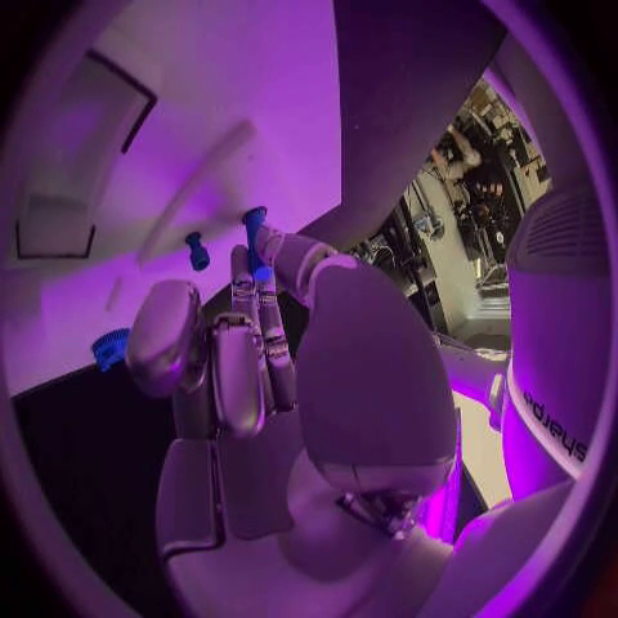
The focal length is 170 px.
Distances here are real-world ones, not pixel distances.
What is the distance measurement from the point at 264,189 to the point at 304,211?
77 millimetres

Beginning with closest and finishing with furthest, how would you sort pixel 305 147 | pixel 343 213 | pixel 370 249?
pixel 305 147
pixel 343 213
pixel 370 249

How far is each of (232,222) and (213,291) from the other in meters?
0.14

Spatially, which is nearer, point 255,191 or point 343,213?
point 255,191

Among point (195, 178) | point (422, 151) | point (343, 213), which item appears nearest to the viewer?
point (195, 178)

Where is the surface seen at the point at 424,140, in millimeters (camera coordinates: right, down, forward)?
(148, -166, 146)

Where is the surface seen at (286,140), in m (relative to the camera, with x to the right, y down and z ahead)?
(-0.011, -0.081, 0.086)

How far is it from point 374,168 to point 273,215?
129mm

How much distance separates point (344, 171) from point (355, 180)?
0.04 metres

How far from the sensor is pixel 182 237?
3.91 inches

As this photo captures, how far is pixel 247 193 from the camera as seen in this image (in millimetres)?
107

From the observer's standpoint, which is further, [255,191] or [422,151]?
[422,151]

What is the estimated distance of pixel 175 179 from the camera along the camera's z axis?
63 millimetres

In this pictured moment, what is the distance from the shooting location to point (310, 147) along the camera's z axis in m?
0.10

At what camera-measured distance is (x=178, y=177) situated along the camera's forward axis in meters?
0.06

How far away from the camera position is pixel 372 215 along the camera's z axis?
0.36m

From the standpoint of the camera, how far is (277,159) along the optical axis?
3.76 inches

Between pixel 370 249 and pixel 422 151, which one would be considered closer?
pixel 422 151

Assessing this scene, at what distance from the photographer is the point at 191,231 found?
0.327ft

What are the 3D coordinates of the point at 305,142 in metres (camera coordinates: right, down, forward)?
(0.000, -0.087, 0.094)

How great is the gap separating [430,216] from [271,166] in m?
1.54

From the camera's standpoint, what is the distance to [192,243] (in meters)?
0.10

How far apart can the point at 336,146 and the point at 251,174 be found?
6.9 centimetres
